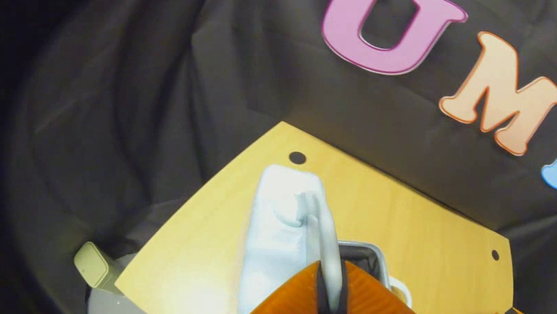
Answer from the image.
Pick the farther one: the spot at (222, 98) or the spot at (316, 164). spot at (222, 98)
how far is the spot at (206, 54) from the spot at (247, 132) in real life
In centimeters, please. 41
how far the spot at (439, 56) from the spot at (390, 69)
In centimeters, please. 13
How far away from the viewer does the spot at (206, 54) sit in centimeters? 68
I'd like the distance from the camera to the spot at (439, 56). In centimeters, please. 34
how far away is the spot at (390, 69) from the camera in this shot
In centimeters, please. 44
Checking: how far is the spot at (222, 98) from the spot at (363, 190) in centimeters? 64
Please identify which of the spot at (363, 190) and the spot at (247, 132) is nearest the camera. spot at (363, 190)
